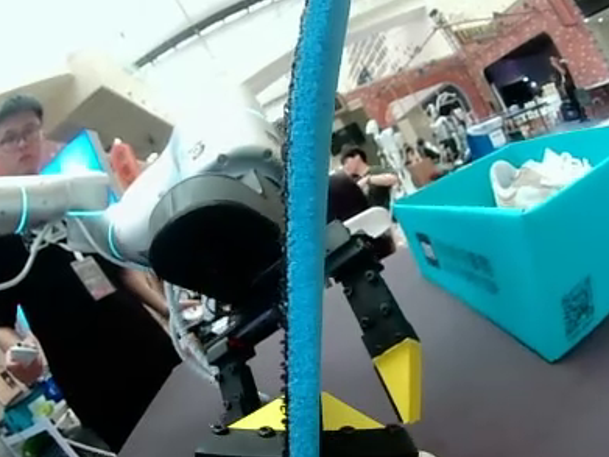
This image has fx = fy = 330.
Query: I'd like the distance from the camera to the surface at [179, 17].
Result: ~542.1 centimetres.
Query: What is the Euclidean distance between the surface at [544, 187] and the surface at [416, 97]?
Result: ~656.4 centimetres.
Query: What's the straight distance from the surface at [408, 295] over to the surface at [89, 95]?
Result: ~618.1 centimetres.
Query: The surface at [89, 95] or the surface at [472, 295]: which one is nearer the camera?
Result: The surface at [472, 295].
